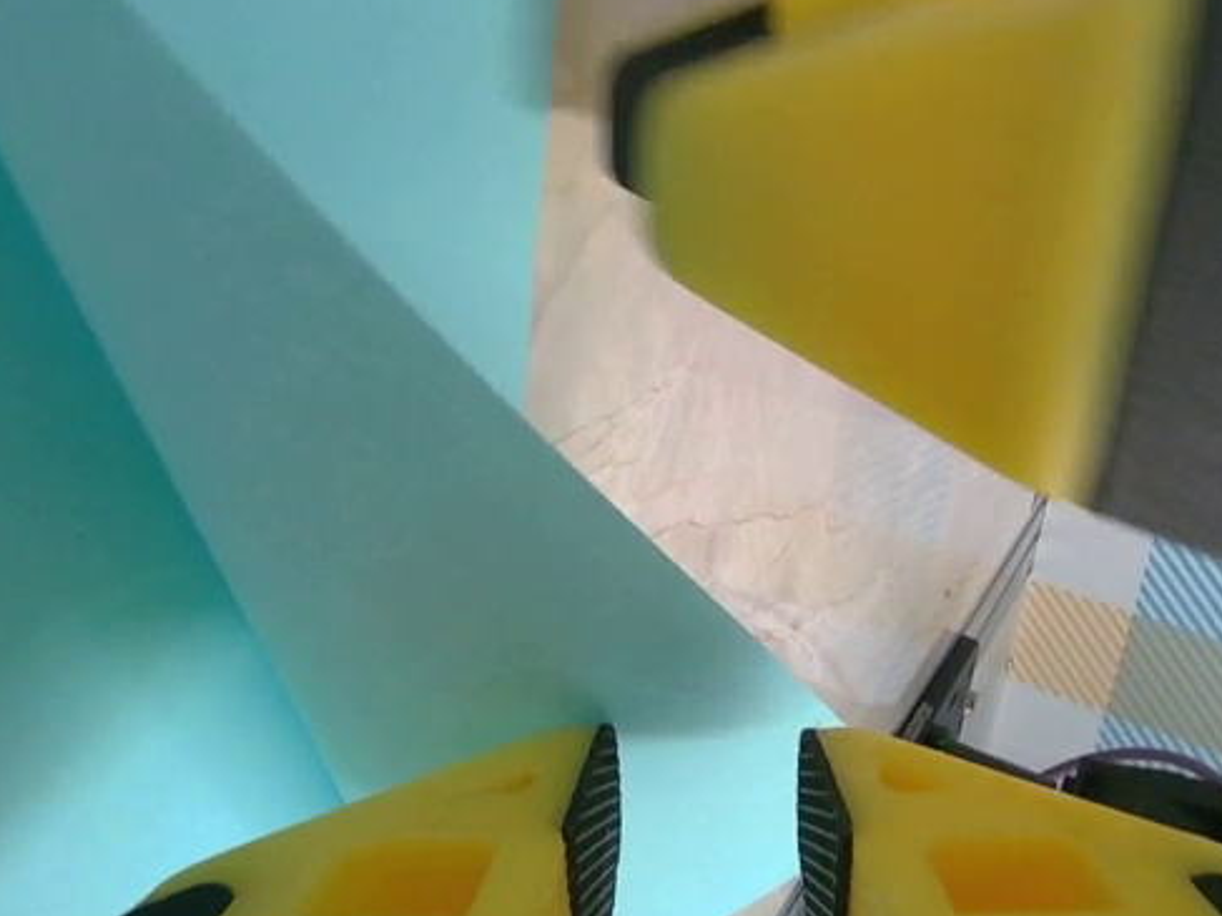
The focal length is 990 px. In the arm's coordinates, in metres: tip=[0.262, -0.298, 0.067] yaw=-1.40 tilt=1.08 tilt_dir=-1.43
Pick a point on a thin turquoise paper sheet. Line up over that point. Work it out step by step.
Thin turquoise paper sheet: pixel (447, 596)
Spot straight below the gripper: (543, 709)
Offset right in the picture ~ -0.004 m
Offset up in the picture ~ 0.015 m
Picture right, in the arm's axes = (cos(yaw), sin(yaw)) = (cos(-1.40), sin(-1.40)) = (0.170, -0.985)
Picture up, in the arm's axes = (-sin(yaw), cos(yaw)) = (0.985, 0.170)
Move = offset right * picture right + offset up * picture up = -0.004 * (0.170, -0.985) + 0.015 * (0.985, 0.170) = (0.014, 0.006) m
Target = tip + move = (0.262, -0.298) + (0.014, 0.006) = (0.276, -0.292) m
Length of the move = sqrt(0.014**2 + 0.006**2) = 0.015 m
Lined up before moving (within 0.02 m)? 0.015 < 0.02, so yes
